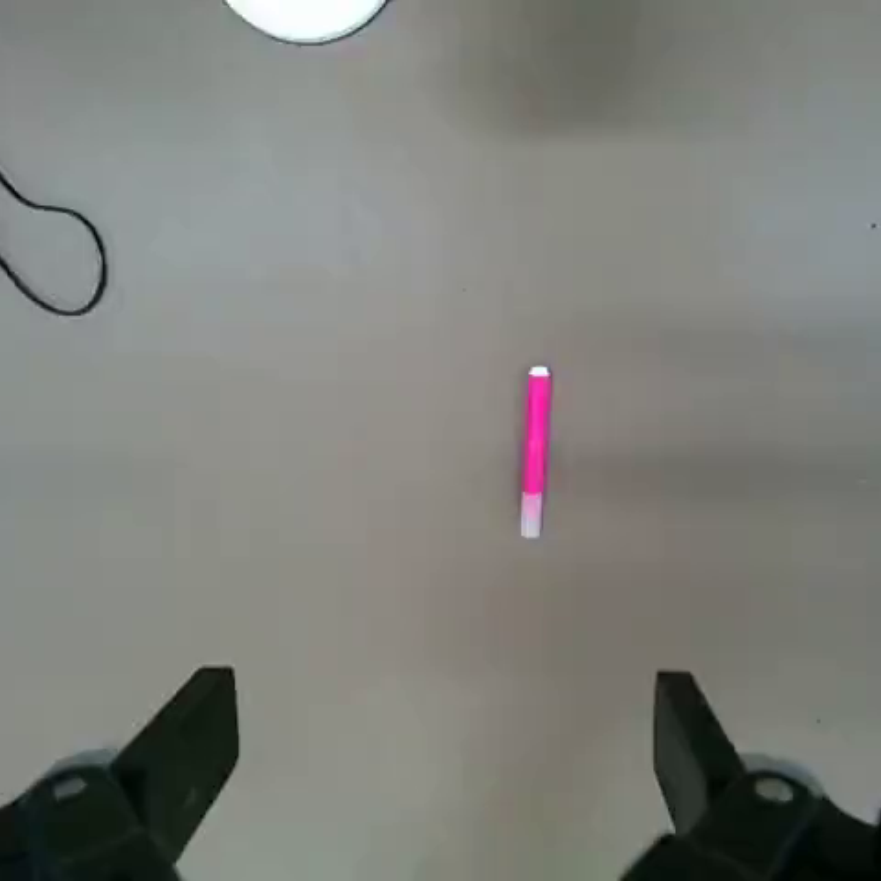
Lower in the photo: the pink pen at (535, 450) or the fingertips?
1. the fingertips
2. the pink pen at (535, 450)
1.
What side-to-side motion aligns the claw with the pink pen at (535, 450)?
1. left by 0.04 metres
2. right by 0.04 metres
2.
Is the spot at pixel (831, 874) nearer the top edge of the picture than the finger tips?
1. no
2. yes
1.
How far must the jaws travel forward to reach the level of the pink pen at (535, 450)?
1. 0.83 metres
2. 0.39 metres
2.
